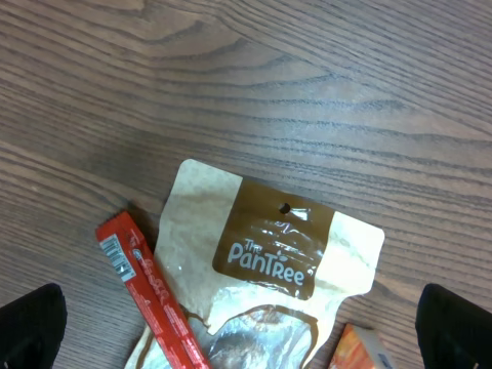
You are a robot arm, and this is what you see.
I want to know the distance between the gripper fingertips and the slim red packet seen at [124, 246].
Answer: 0.15 m.
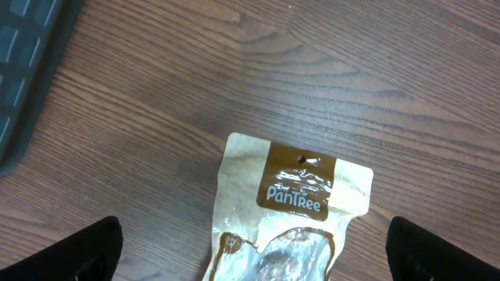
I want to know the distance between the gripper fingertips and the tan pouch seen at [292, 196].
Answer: 0.15 m.
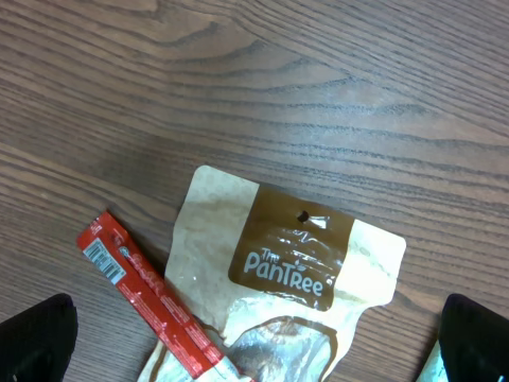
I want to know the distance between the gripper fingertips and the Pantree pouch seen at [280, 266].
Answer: 0.13 m.
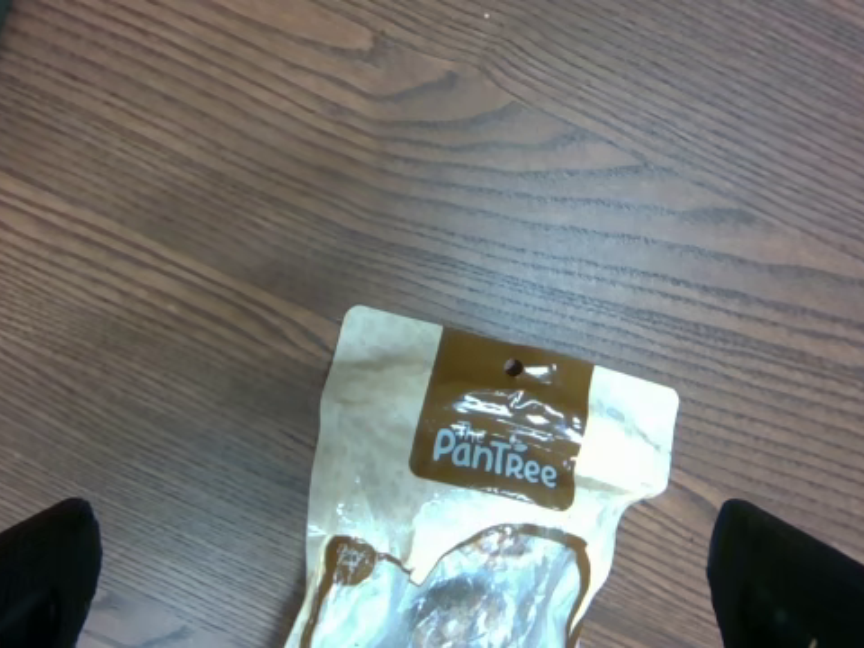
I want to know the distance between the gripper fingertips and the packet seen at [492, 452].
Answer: 0.16 m.
